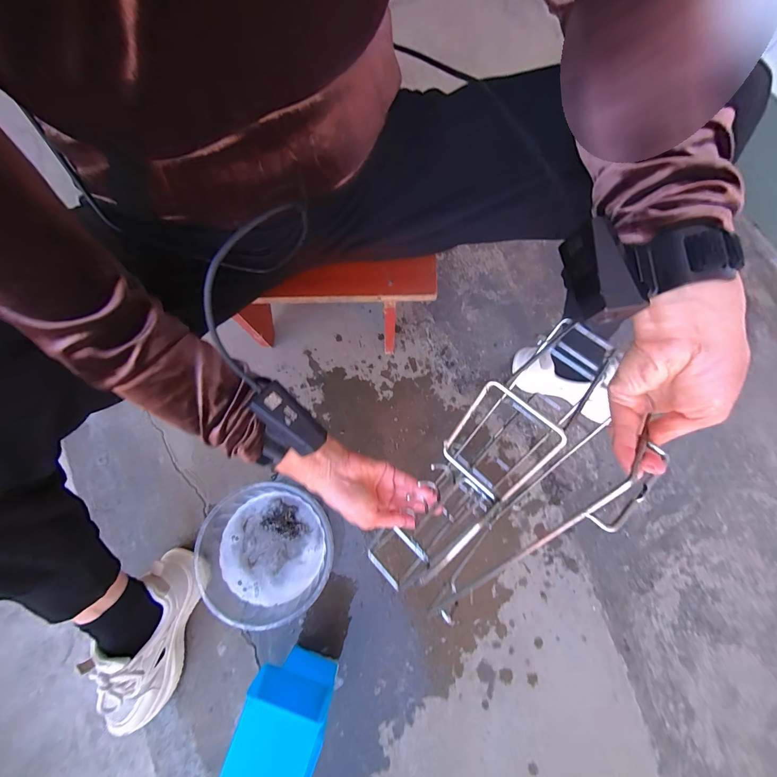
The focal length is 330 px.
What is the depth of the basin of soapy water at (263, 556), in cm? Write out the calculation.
Edges: (263, 481), (263, 632)
True size ≈ 25.1 cm
Apparent size = 632 − 481 = 151 px
Distance = focal length × true size / apparent size = 330 × 25.1 / 151 = 54.9 cm
